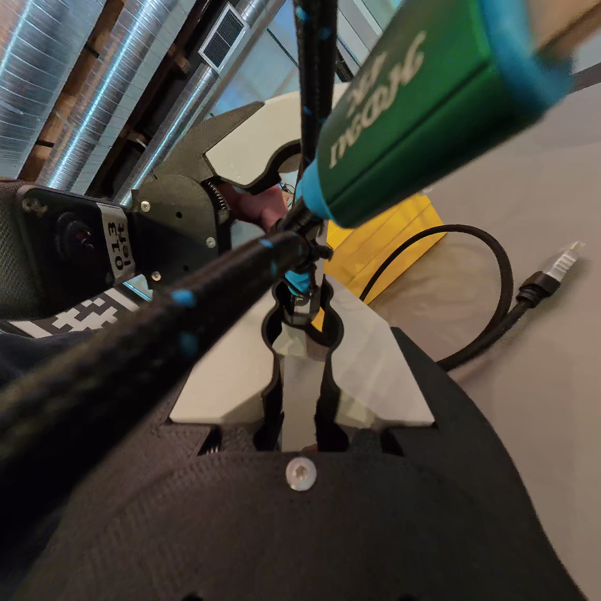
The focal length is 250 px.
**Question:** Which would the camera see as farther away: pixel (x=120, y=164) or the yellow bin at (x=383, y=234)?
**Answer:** pixel (x=120, y=164)

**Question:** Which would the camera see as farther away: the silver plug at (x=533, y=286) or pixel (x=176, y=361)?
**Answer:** the silver plug at (x=533, y=286)

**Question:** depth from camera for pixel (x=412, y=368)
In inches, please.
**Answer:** 3.1 in

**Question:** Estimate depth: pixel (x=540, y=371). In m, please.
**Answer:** 0.163 m

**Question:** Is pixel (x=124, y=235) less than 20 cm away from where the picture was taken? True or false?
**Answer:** true

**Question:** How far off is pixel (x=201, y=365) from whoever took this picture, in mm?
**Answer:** 77 mm

